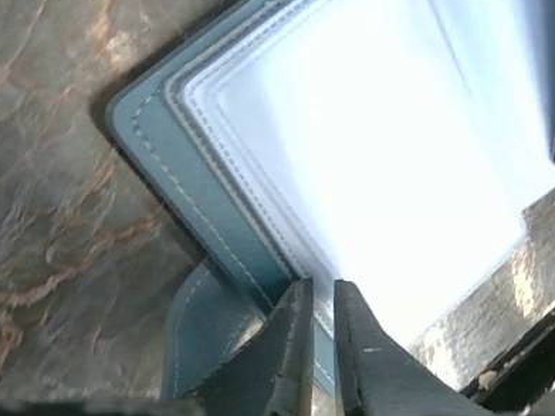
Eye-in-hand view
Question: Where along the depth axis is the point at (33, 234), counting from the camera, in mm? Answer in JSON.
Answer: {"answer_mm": 119}

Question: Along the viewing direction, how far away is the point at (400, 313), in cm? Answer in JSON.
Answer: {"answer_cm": 16.2}

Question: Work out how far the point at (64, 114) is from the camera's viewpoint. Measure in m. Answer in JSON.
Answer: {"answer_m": 0.116}

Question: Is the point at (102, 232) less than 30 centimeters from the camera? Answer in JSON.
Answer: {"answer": true}

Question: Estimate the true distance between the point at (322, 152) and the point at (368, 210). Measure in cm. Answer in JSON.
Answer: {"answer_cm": 2.0}

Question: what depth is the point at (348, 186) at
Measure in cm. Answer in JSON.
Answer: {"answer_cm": 14.1}

